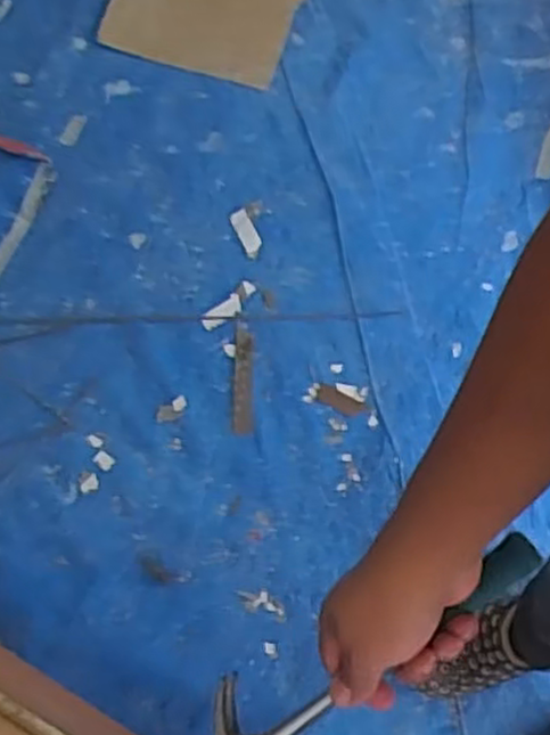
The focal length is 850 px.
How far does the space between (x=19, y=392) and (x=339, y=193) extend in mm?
582

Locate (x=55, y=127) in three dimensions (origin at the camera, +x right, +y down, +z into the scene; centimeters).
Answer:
(-35.8, -38.9, 144.6)

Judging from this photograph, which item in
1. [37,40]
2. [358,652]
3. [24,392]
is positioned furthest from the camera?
[37,40]

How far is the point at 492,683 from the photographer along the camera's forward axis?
1.098 m

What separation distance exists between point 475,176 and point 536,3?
0.321 metres

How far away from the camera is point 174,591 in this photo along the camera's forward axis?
1.191m

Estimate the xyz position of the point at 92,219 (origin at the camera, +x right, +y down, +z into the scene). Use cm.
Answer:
(-28.6, -23.1, 137.8)

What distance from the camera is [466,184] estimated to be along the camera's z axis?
1.362 metres

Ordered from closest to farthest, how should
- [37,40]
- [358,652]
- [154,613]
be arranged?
[358,652] → [154,613] → [37,40]

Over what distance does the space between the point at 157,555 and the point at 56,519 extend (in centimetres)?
15.8

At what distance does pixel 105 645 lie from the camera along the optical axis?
1163mm

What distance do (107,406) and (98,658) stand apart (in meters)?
0.368

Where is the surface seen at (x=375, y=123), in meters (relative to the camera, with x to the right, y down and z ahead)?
(0.162, -0.390, 1.407)

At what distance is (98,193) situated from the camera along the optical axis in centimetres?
139.6

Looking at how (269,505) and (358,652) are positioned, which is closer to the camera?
(358,652)

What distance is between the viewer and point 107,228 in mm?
1371

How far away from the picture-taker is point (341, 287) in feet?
4.342

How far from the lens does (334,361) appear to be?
1.283 m

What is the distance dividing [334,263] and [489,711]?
27.34 inches

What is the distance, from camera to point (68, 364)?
1310 mm

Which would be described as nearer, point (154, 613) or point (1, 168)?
point (154, 613)

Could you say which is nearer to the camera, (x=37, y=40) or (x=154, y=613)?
(x=154, y=613)

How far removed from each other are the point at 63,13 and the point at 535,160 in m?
0.821
